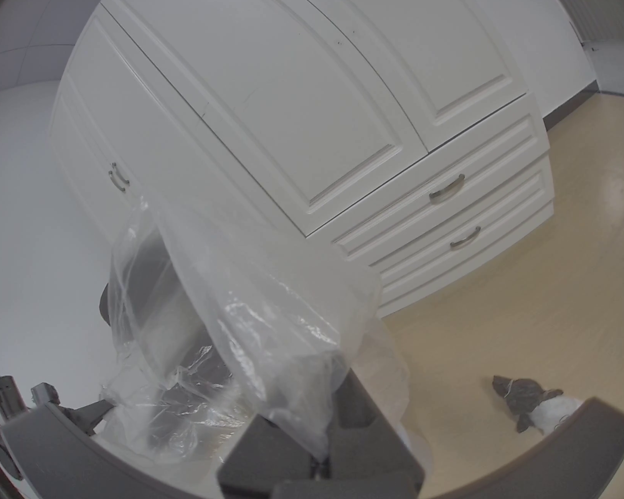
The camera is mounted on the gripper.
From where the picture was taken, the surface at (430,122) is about 38 cm away.
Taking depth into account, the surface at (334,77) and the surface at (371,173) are 25 cm apart.
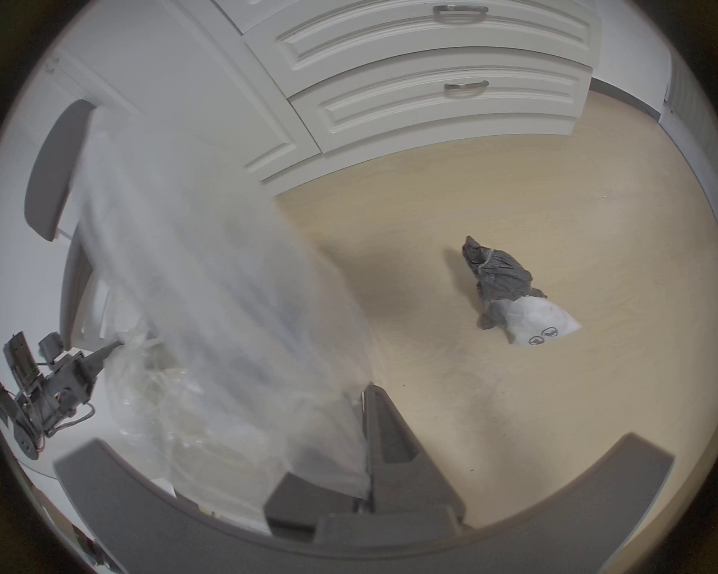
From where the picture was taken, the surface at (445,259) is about 36 cm away.
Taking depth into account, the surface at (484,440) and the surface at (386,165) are 67 cm apart.
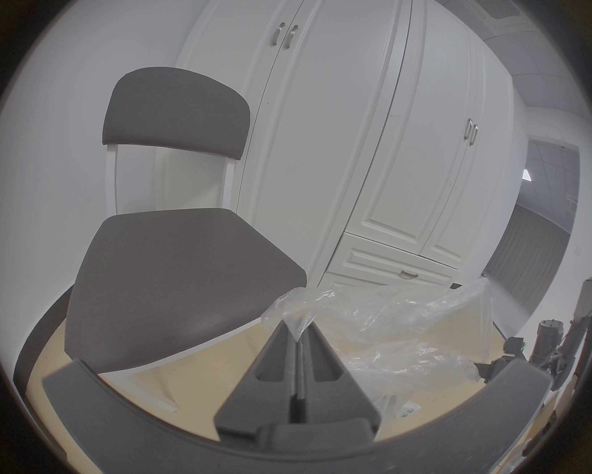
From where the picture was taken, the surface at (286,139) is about 45 cm away.
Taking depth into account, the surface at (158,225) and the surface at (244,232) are 20 cm apart.
